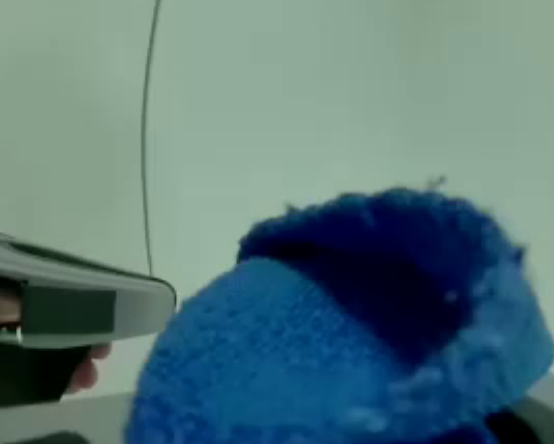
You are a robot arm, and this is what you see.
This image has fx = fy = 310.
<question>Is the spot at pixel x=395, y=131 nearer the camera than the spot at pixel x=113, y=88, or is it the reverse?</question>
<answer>the spot at pixel x=113, y=88</answer>
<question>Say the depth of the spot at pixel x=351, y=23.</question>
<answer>about 0.794 m</answer>
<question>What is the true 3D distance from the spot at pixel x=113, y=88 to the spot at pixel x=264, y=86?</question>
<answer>about 0.327 m</answer>
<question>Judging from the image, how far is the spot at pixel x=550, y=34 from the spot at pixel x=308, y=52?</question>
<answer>about 0.652 m</answer>
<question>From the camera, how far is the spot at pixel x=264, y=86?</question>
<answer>about 0.724 m</answer>
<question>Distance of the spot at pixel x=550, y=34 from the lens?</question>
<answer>about 0.503 m</answer>
